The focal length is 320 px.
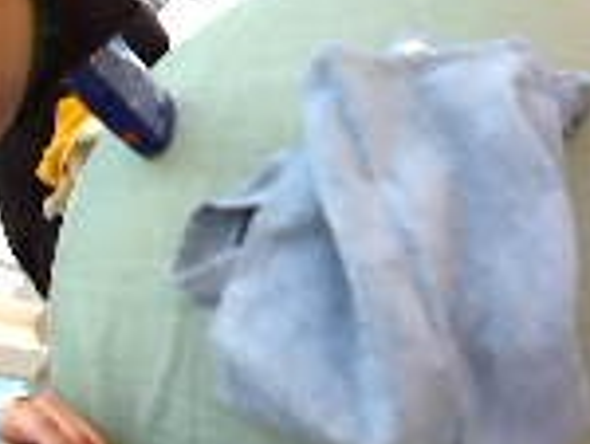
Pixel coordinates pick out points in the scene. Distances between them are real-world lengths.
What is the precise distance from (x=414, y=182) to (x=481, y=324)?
0.271ft

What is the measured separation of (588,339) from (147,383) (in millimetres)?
312

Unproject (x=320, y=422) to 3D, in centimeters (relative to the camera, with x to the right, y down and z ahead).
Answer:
(1.0, 9.9, 13.9)

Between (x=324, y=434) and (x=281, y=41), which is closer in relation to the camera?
(x=324, y=434)

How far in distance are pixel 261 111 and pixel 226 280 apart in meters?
0.159

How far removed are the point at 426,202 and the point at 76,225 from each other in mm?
364

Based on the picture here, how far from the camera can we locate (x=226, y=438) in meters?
0.181

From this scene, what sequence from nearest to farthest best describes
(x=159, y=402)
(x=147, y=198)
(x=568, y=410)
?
(x=568, y=410) → (x=159, y=402) → (x=147, y=198)

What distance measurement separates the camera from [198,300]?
0.223 meters

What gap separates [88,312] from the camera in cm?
26.6

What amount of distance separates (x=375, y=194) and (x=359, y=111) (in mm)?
56

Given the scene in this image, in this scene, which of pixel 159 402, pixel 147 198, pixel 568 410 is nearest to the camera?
pixel 568 410

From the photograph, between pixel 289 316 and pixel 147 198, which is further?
pixel 147 198

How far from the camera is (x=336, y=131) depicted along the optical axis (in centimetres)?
18.0

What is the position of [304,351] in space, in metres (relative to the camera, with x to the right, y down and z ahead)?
(0.004, 0.066, 0.157)

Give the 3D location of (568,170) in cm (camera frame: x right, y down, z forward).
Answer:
(20.6, -3.6, 18.2)

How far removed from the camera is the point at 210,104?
31.2 cm

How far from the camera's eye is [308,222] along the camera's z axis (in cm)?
18.2

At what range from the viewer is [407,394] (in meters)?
0.119

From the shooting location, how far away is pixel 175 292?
0.236 meters

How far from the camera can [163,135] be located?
0.310 metres

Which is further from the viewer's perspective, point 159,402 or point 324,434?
point 159,402

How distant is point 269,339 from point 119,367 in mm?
158
